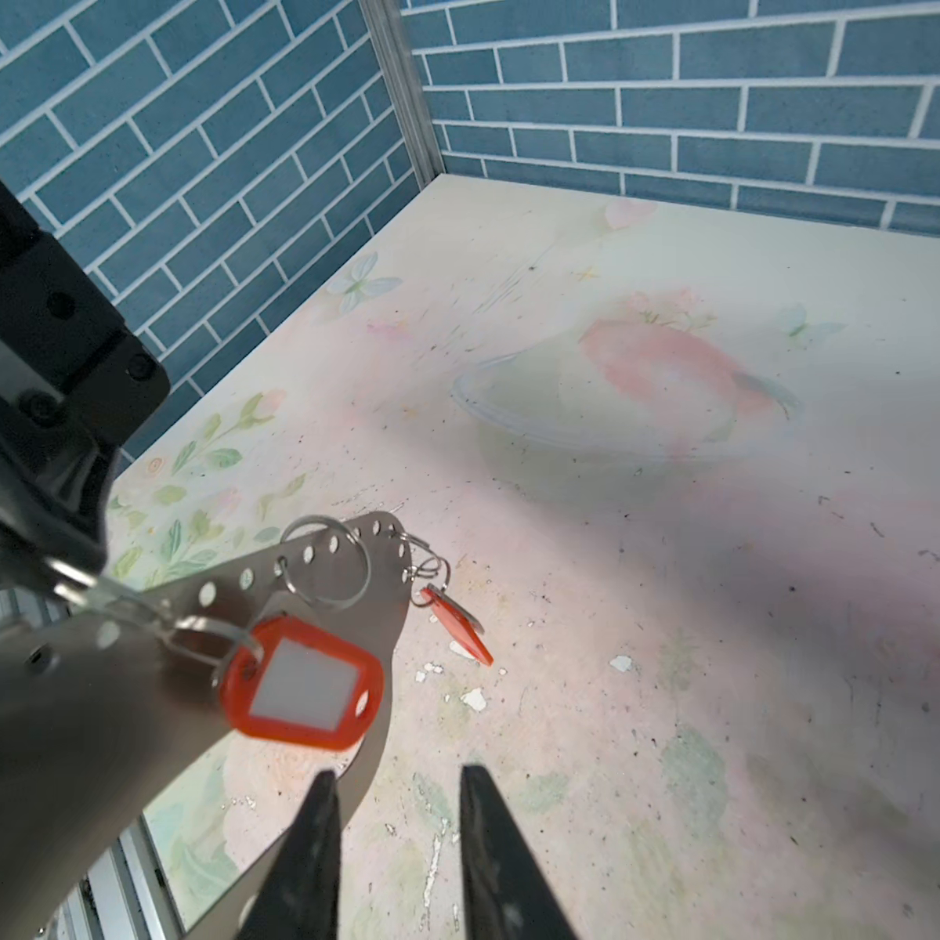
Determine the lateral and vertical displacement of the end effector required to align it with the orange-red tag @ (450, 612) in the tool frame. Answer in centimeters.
Right: 4.4 centimetres / down: 15.0 centimetres
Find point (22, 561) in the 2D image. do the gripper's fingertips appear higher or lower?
Lower
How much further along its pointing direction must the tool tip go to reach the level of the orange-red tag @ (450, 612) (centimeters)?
23.4 centimetres
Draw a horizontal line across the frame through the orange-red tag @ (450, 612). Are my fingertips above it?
No
